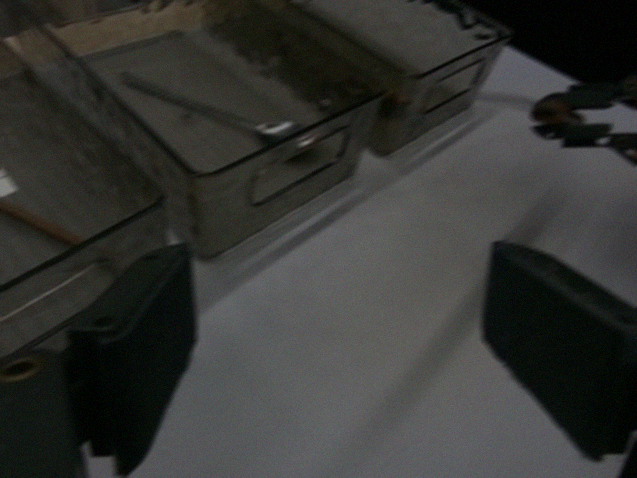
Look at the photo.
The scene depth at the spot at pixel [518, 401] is 0.250 meters.
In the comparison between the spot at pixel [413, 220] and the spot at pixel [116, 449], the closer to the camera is the spot at pixel [116, 449].
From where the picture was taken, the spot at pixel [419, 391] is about 0.243 meters away.
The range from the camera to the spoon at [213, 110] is 0.361 meters.
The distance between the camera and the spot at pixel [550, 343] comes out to 0.080 meters.
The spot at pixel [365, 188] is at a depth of 0.340 meters.
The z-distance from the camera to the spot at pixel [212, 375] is 0.229 meters.
